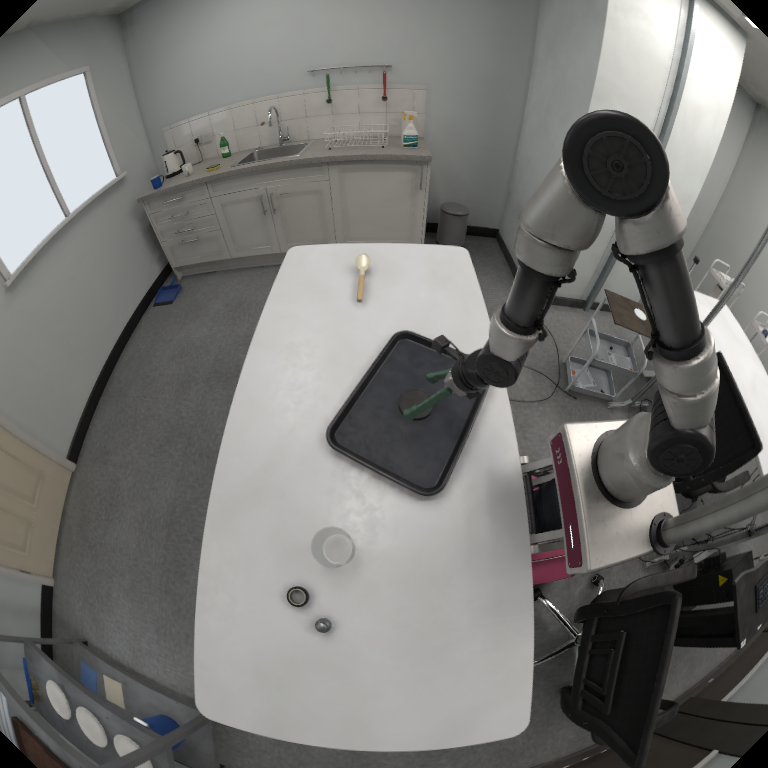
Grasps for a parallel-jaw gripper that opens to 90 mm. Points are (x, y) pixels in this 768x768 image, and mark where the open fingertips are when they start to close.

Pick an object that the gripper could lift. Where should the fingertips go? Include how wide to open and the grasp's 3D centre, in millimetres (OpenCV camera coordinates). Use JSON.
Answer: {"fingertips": [[315, 615], [334, 632]], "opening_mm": 53, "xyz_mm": [-119, 482, 488]}

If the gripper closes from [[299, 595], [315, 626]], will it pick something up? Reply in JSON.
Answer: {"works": false, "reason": "blocked"}

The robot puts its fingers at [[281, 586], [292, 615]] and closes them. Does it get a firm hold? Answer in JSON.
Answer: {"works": false, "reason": "slips"}

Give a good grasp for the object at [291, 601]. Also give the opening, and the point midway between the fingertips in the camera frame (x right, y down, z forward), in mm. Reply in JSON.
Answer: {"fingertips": [[293, 582], [305, 610]], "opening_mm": 67, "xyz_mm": [-174, 438, 523]}

